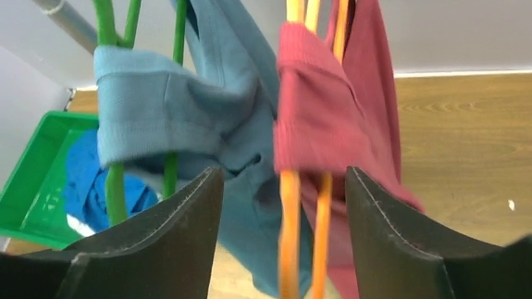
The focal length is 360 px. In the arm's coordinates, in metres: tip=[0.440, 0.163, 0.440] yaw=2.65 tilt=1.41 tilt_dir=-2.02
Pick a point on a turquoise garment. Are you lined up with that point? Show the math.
Turquoise garment: pixel (213, 116)
Going straight down, the gripper lands at: (370, 290)
Offset right in the picture ~ -0.091 m
Offset up in the picture ~ 0.102 m
Picture right, in the arm's axes = (cos(yaw), sin(yaw)) = (cos(2.65), sin(2.65)) = (-0.882, 0.472)
Picture up, in the arm's axes = (-sin(yaw), cos(yaw)) = (-0.472, -0.882)
Move = offset right * picture right + offset up * picture up = -0.091 * (-0.882, 0.472) + 0.102 * (-0.472, -0.882) = (0.032, -0.133) m
Target = tip + move = (0.440, 0.163) + (0.032, -0.133) = (0.472, 0.030) m
Distance to move = sqrt(0.032**2 + (-0.133)**2) = 0.137 m
Lined up (within 0.02 m)? 0.137 >= 0.02, so no
